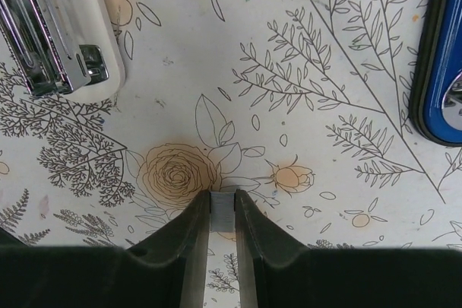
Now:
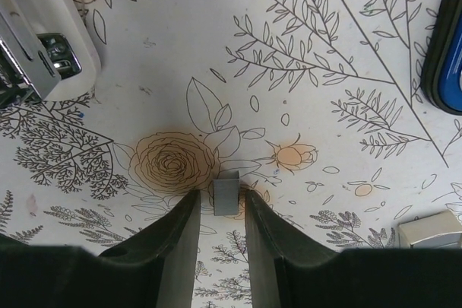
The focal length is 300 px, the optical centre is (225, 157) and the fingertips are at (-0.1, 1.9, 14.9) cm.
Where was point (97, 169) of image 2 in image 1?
[108, 175]
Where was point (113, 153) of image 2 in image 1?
[125, 160]
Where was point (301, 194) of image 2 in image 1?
[298, 219]
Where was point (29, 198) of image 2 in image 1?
[42, 199]
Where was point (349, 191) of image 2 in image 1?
[346, 220]
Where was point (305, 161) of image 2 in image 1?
[302, 184]
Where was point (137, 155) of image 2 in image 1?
[147, 164]
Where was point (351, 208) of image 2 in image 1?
[349, 240]
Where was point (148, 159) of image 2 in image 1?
[156, 169]
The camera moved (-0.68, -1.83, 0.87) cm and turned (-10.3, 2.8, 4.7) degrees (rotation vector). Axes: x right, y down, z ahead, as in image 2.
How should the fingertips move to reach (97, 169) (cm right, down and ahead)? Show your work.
In image 1: (108, 175)
Lens distortion: small
Corrected for the turn = (108, 175) rotated by (10.3, -2.8, -4.7) degrees = (90, 131)
Shift in y = 131 − 169 = -38 px
Pixels from centre = 131 − 157 = -26 px
Depth = (focal length × move down − pixels from centre × move ahead) ÷ shift = (300 × (-1.83) − (-26) × 0.87) ÷ (-38) = (-549 − (-22.62)) ÷ (-38) = -526.38 ÷ (-38) = 13.9 cm
Right of the camera = (x − centre x) × depth ÷ focal length = (97 − 225) × 13.9 ÷ 300 = -5.9 cm
Down from the camera = (y − centre y) × depth ÷ focal length = (169 − 157) × 13.9 ÷ 300 = 0.6 cm
Offset = (right, down, depth) − fingertips = (-5.9, 0.6, 13.9) − (-0.1, 1.9, 14.9) = (-5.8, -1.3, -1.0) cm
Would closing now pinch that exact spot? no
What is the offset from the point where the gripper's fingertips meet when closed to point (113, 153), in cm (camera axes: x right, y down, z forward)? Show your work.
In image 1: (125, 160)
Lens distortion: small
Corrected for the turn = (125, 160) rotated by (10.3, -2.8, -4.7) degrees = (105, 114)
Shift in y = 114 − 153 = -39 px
Pixels from centre = 114 − 157 = -43 px
Depth = (focal length × move down − pixels from centre × move ahead) ÷ shift = (300 × (-1.83) − (-43) × 0.87) ÷ (-39) = (-549 − (-37.41)) ÷ (-39) = -511.59 ÷ (-39) = 13.1 cm
Right of the camera = (x − centre x) × depth ÷ focal length = (113 − 225) × 13.1 ÷ 300 = -4.9 cm
Down from the camera = (y − centre y) × depth ÷ focal length = (153 − 157) × 13.1 ÷ 300 = -0.2 cm
Offset = (right, down, depth) − fingertips = (-4.9, -0.2, 13.1) − (-0.1, 1.9, 14.9) = (-4.8, -2.1, -1.8) cm
Would closing now pinch that exact spot? no
